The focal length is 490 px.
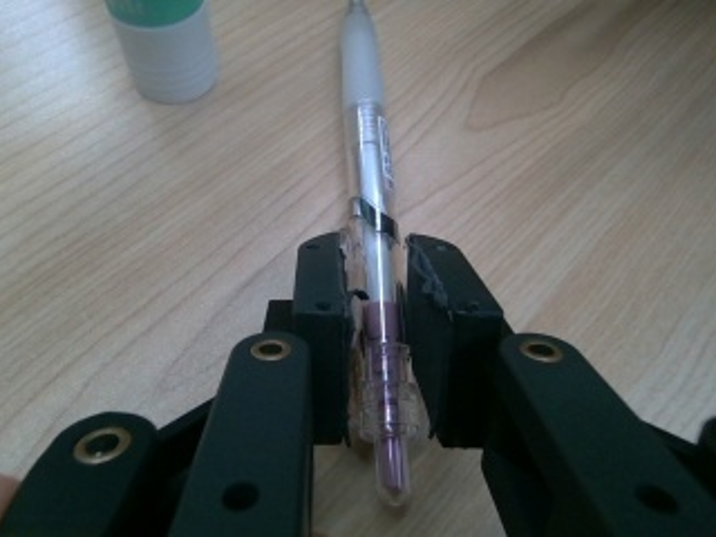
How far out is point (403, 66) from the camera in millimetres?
154

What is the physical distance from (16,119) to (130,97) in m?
0.031

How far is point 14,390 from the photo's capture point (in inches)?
3.83

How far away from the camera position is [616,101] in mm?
156

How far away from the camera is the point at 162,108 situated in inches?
5.36

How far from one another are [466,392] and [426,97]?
102mm

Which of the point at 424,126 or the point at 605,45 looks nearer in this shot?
the point at 424,126

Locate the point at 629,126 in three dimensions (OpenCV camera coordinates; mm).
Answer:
(82, -43, 152)

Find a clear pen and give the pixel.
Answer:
(368, 135)

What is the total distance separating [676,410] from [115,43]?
18.2 centimetres

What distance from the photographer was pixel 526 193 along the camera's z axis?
0.445ft

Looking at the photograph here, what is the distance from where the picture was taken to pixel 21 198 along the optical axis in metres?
0.118

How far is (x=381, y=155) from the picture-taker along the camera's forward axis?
0.377ft

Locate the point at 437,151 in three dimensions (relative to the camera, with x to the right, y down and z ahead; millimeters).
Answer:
(22, -33, 139)

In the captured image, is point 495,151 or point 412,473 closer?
point 412,473

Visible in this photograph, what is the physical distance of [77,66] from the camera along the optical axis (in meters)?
0.141
